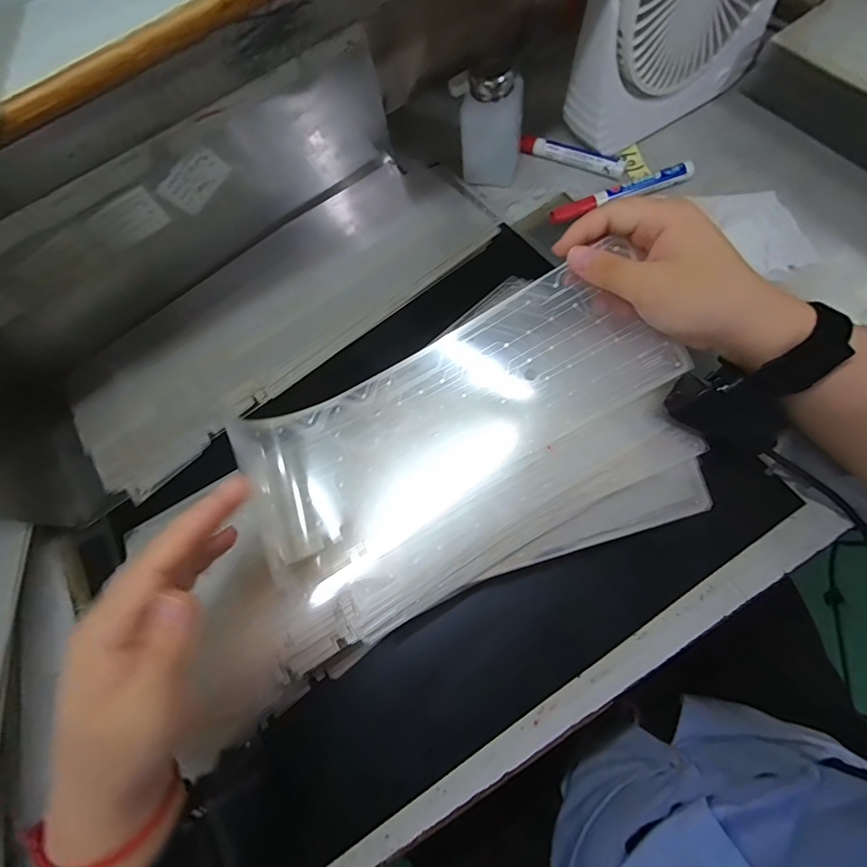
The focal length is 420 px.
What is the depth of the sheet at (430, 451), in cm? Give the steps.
Edge pixels: (264, 549), (689, 356)
Physical size ≈ 33.7 cm
Size in pixels = √((689 − 264)² + (549 − 356)²) = 467 px
Distance from the camera = focal length × physical size / size in pixels = 420 × 33.7 / 467 = 30.3 cm
